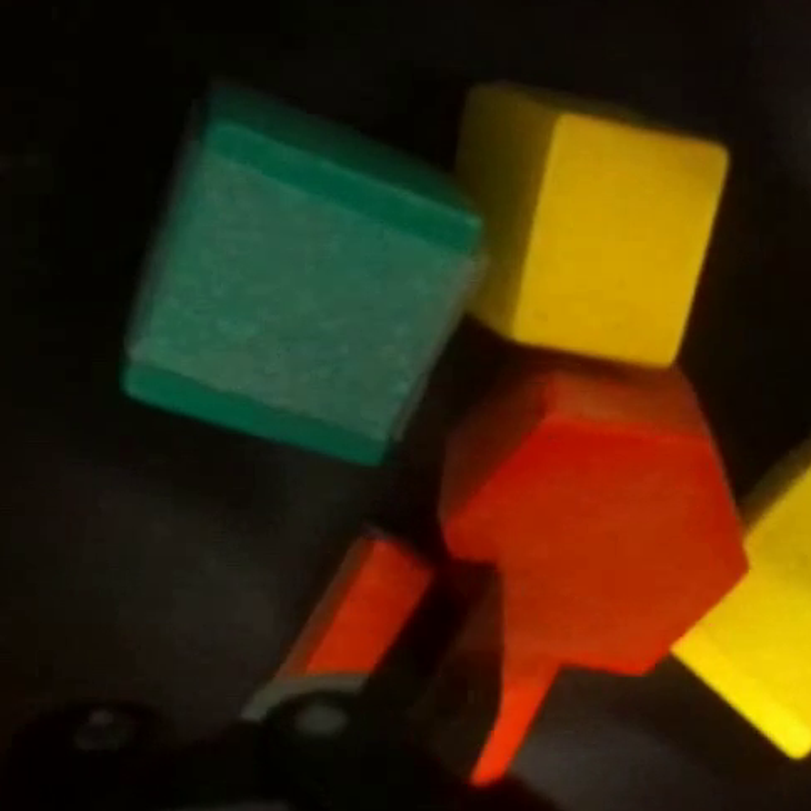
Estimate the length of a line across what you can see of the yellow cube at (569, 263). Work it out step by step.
Actual size ≈ 2.7 cm
Edge pixels: (552, 349), (601, 115)
Size in the image = sqrt((601 - 552)^2 + (349 - 115)^2) = 239 px
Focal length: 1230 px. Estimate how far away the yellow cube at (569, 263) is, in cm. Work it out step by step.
Distance = focal length * actual size / size in the image = 1230 * 2.7 / 239 = 13.9 cm
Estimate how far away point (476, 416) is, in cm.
16.1
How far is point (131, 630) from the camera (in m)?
0.168
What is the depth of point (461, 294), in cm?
13.8
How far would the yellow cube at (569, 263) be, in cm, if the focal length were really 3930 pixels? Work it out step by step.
Distance = focal length * actual size / size in the image = 3930 * 2.7 / 239 = 44.4 cm
